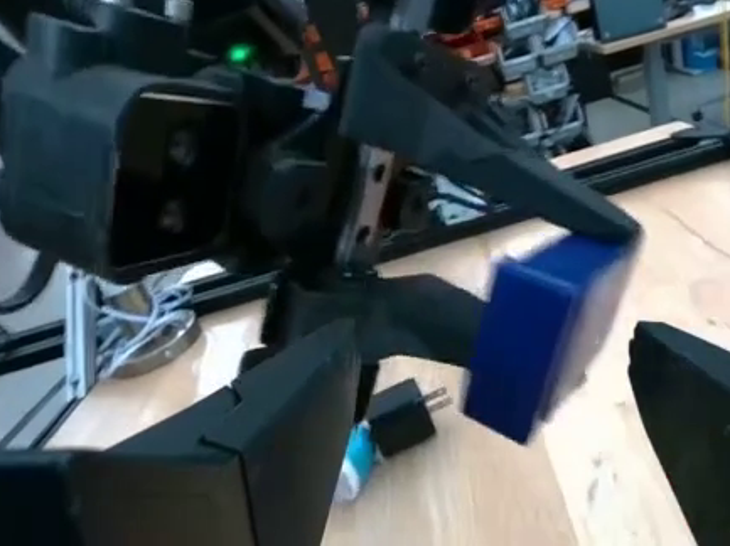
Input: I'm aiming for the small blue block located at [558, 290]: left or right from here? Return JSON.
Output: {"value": "right"}
